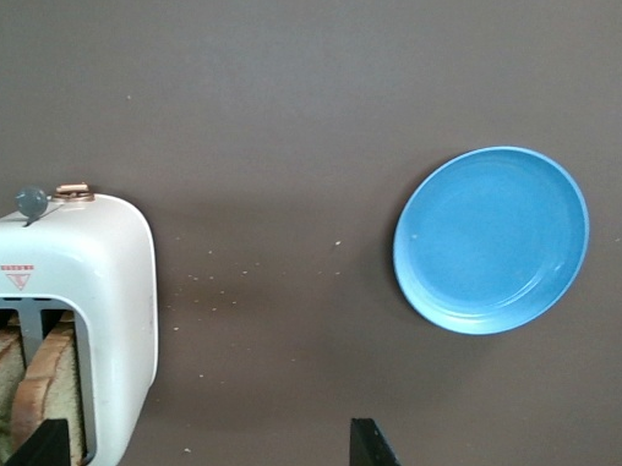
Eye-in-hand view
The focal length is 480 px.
In the gripper's own frame, what is the left/right and up/down move toward the blue plate located at (491, 235)? Answer: 0.272 m right / 0.045 m up
left or right of the jaws: the slice located at (48, 392) Answer: Left
The blue plate located at (491, 235): how far in front of the fingers, along the direction the hand points? Answer: 0.337 m
